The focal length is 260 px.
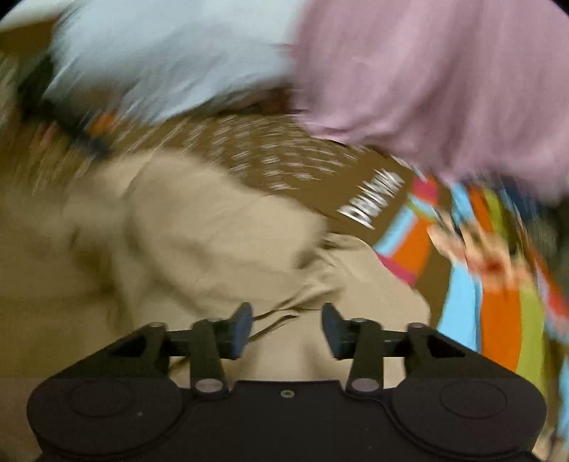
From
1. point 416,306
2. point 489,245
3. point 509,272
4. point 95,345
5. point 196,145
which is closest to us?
point 95,345

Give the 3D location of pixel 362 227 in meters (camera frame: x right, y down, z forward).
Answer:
(0.146, -0.035, 0.505)

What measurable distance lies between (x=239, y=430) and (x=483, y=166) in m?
1.37

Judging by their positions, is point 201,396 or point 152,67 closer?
point 201,396

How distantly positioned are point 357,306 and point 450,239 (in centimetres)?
41.8

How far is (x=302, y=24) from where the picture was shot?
105.0cm

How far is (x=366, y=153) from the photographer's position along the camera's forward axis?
0.92 meters

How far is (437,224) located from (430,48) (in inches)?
32.64

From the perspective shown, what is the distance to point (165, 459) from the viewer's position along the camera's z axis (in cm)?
3.1

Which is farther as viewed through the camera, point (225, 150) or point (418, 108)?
point (418, 108)

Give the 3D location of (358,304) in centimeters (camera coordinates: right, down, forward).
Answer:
(8.2, 6.9, 29.7)

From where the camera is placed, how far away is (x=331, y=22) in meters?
0.93

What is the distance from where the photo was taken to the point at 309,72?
115.5 centimetres

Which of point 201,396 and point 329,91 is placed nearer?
point 201,396

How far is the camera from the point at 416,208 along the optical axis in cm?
64.6

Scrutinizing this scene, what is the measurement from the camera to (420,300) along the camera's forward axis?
31.8cm

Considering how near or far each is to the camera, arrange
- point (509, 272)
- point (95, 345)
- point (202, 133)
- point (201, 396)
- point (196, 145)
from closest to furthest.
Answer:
point (201, 396) → point (95, 345) → point (509, 272) → point (196, 145) → point (202, 133)

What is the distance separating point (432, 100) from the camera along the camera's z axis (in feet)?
3.04

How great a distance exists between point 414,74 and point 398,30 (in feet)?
0.70

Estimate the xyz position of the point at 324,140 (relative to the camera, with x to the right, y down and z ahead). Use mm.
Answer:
(132, -377, 904)

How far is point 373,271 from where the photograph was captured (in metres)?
0.36

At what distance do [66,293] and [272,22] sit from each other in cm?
168.5

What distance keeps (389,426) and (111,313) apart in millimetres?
245
